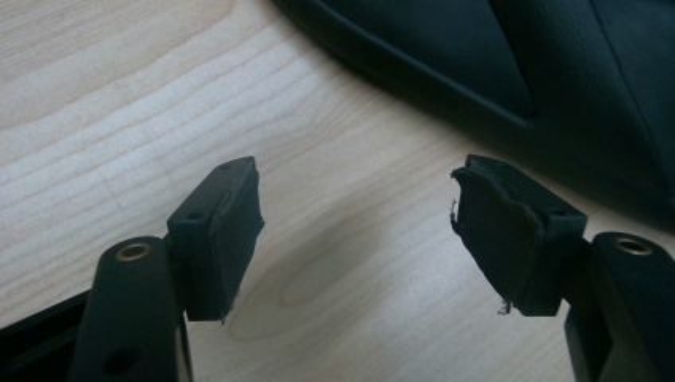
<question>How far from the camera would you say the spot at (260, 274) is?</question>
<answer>134 mm</answer>
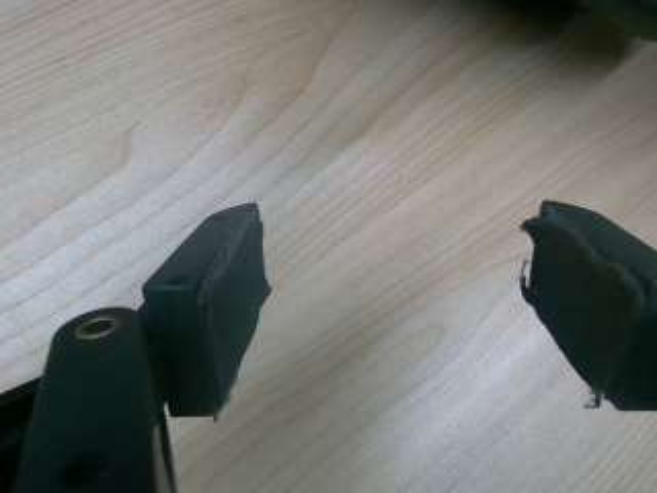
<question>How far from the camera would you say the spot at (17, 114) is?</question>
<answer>178 mm</answer>
